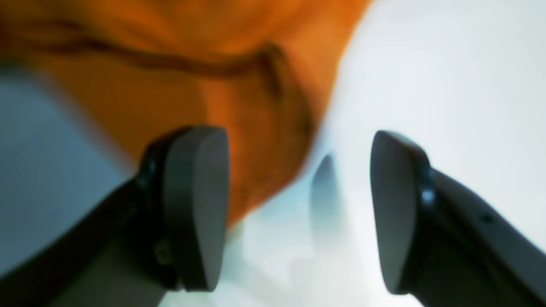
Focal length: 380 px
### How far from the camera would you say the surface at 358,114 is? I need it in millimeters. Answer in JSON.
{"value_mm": 148}

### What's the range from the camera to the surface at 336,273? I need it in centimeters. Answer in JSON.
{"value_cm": 15}

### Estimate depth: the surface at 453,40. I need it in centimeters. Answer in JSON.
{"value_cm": 14}

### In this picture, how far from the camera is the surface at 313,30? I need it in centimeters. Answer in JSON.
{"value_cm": 14}

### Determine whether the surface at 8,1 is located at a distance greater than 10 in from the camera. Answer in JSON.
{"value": false}

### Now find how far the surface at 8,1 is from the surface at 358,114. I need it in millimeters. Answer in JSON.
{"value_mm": 131}

